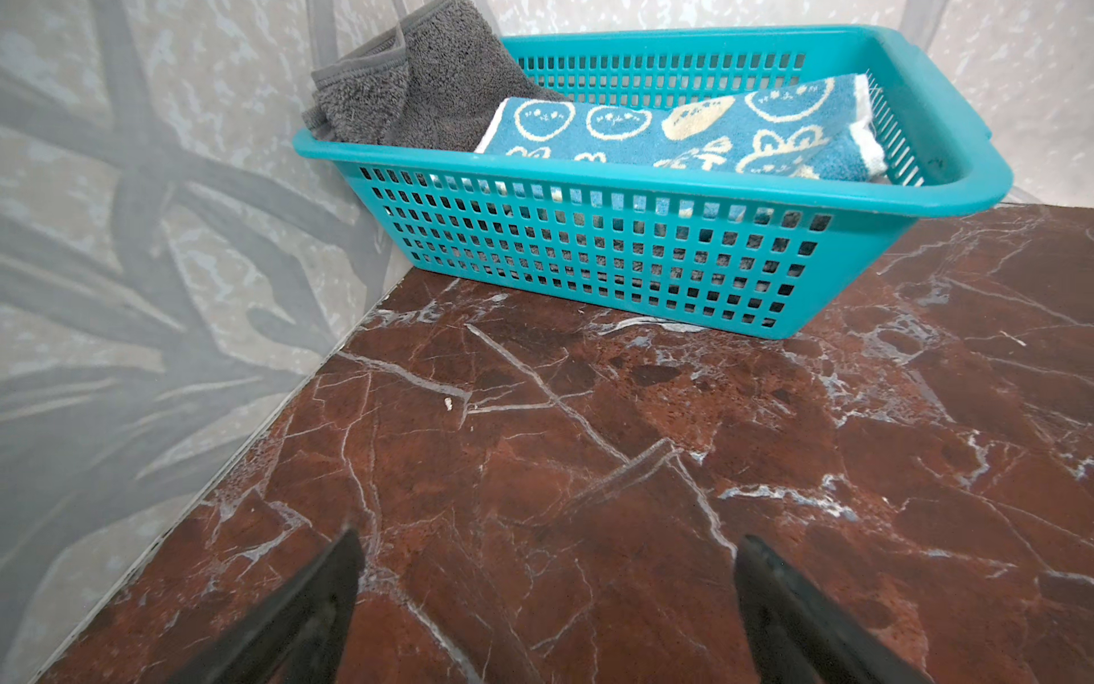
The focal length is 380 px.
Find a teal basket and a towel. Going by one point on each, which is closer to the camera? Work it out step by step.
Teal basket: pixel (735, 252), depth: about 18.5 cm
Towel: pixel (795, 129), depth: about 23.7 cm
Comparison: 18.5 < 23.7
Answer: teal basket
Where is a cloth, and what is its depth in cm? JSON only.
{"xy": [450, 67], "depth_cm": 30.6}
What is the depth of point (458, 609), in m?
0.157
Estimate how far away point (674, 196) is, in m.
0.173
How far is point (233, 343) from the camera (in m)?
0.263
